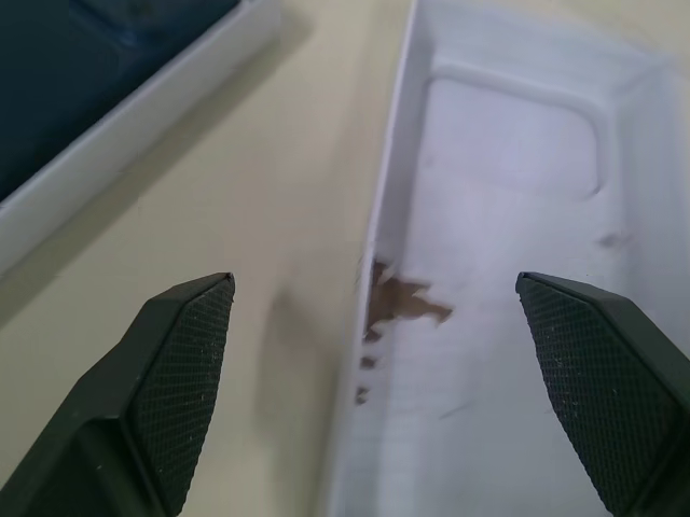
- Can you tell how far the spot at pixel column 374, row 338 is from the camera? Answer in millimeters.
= 136
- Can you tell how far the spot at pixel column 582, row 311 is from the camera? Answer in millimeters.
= 77
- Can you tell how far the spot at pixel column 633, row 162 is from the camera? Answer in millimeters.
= 185
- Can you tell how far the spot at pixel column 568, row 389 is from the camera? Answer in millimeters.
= 81
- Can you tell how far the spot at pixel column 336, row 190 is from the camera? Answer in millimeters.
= 154
